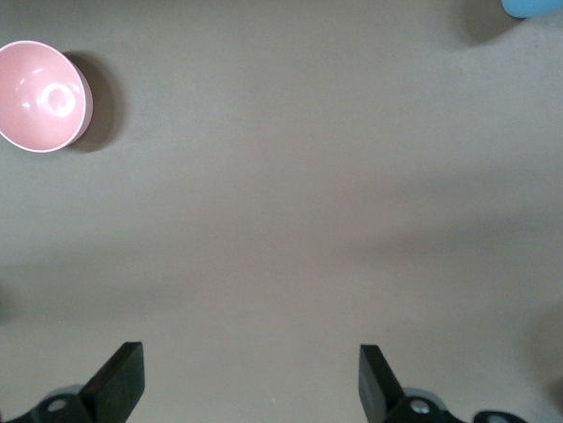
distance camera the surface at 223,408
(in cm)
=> Maybe 61.0 cm.
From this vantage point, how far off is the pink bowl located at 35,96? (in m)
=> It's about 0.498 m away.
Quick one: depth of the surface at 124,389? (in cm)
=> Maybe 13.0 cm.
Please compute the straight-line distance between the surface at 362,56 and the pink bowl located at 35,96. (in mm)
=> 446 mm or so.
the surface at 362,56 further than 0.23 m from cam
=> Yes
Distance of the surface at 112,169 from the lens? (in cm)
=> The depth is 53.3 cm.
